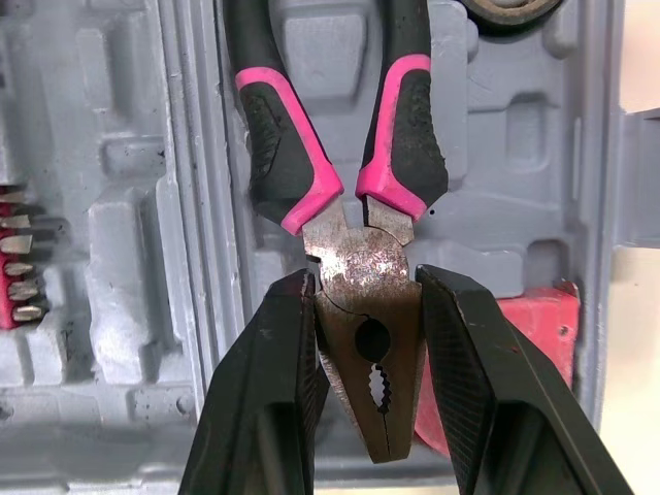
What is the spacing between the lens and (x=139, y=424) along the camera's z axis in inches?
5.57

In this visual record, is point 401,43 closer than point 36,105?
Yes

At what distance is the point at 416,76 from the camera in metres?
0.097

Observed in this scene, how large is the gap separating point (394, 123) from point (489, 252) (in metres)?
0.058

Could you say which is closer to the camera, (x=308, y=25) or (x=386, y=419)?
(x=386, y=419)

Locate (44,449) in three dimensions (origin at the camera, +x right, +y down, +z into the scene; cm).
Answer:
(-10.1, 7.0, 14.1)

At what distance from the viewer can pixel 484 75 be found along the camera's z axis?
0.126 metres

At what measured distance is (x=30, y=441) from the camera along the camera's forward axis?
0.467 feet

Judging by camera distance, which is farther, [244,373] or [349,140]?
[349,140]

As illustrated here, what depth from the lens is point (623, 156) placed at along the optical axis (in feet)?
0.388

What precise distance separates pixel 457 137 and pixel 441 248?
0.114ft

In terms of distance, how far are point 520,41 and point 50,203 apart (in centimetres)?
16.0

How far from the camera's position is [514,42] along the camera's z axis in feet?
0.408

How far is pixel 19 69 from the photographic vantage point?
129mm

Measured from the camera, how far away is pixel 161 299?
5.13 inches

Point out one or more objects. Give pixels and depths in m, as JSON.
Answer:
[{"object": "pink-and-black pliers", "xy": [397, 133], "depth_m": 0.094}]

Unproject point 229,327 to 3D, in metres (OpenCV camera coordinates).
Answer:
(-0.032, 0.024, 0.127)

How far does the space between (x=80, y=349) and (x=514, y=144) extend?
0.159m
